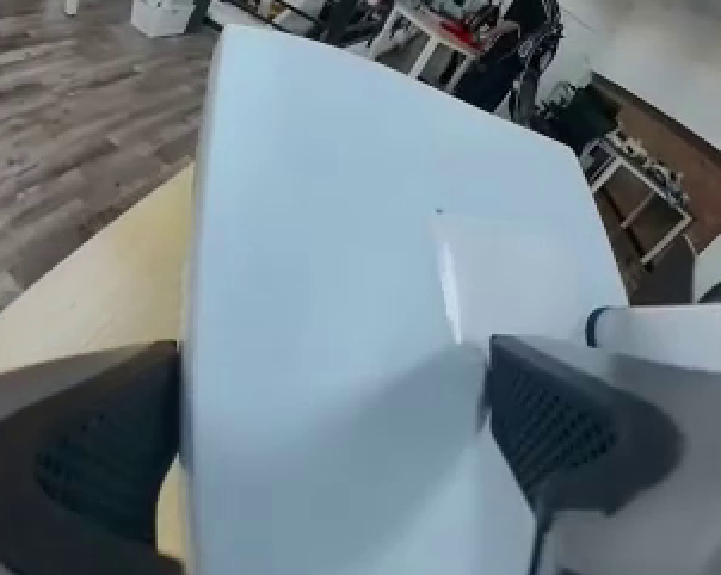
[request] Range to point (667, 223)?
[reply] 10.8 feet.
[request] Tell me the depth offset from point (139, 29) to point (581, 144).
[reply] 5.6 feet.
[request] Depth estimate for point (10, 87), please.
[reply] 3.2 feet.
[request] Where along the depth axis is point (643, 249), counting from the camera?
[reply] 11.6 feet.
[request] Which of point (655, 235) and point (125, 339) is the camera farther from?
[reply] Point (655, 235).
